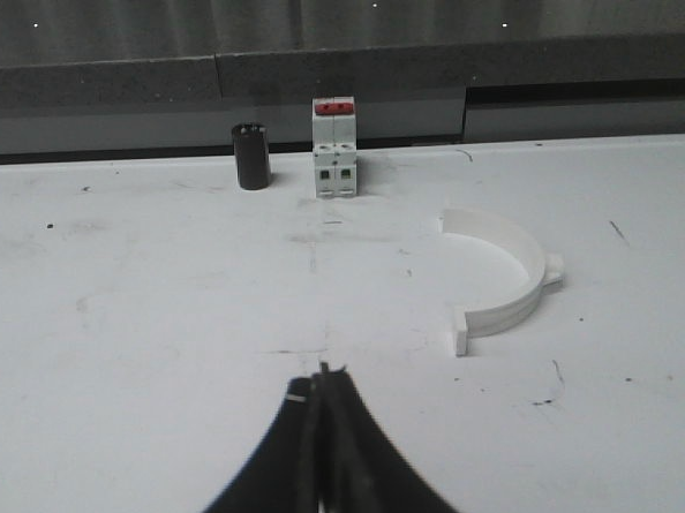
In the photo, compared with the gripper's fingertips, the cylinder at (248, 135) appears higher.
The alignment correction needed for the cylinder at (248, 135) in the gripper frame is 5.9 centimeters to the left and 0.4 centimeters up.
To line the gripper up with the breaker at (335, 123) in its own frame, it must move 1.5 centimeters up.
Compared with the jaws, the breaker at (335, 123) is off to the right.
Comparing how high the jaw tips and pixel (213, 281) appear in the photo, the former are lower.
